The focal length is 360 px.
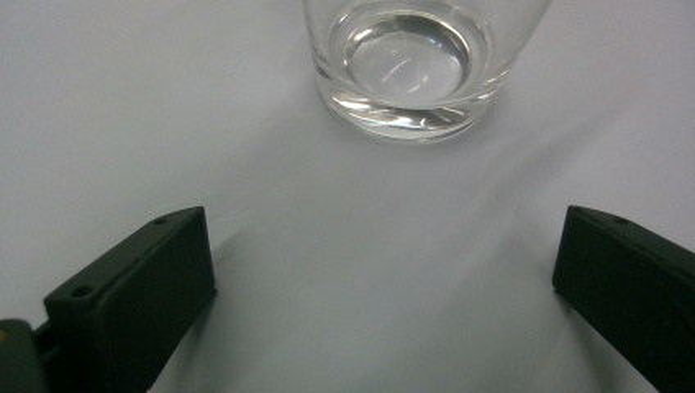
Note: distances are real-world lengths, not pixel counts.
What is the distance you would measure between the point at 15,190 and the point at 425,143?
0.133 m

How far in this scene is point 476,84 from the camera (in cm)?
12.5

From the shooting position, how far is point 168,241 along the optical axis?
7.0 cm

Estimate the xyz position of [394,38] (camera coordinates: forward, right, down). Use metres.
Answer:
(0.134, 0.018, -0.060)

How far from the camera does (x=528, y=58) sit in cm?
13.8

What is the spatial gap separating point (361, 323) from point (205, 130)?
82mm

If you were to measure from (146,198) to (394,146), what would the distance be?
3.19 inches

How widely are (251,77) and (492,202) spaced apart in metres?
0.096

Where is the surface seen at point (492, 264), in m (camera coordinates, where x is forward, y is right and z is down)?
(0.101, 0.041, 0.019)

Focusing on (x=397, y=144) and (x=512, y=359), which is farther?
(x=397, y=144)

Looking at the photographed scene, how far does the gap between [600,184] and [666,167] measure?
0.024 meters

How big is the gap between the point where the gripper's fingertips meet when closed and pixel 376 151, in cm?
2.3

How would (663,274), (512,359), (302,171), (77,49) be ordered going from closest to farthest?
1. (663,274)
2. (512,359)
3. (302,171)
4. (77,49)

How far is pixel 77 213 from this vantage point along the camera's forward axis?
109mm

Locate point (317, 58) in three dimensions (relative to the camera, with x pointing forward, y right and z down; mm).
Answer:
(120, -10, -47)

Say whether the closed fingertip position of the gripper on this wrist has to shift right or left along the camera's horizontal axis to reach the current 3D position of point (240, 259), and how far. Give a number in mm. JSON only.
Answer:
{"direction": "left", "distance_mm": 41}

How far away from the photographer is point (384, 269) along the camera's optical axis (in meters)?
0.101

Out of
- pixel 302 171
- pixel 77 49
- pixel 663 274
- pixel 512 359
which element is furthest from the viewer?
pixel 77 49

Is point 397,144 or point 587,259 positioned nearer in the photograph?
point 587,259

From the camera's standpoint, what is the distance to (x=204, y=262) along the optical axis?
3.21 inches

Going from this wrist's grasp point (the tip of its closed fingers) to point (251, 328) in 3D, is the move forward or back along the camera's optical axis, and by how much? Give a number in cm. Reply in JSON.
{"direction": "back", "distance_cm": 1.9}

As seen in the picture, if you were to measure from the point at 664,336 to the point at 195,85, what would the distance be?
5.80 inches

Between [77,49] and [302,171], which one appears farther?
[77,49]

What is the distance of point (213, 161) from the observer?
11.7cm

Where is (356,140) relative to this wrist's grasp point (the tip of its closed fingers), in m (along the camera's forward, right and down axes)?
(0.007, -0.007, -0.027)

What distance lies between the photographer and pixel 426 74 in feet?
0.418

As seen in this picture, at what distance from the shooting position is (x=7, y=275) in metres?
0.100
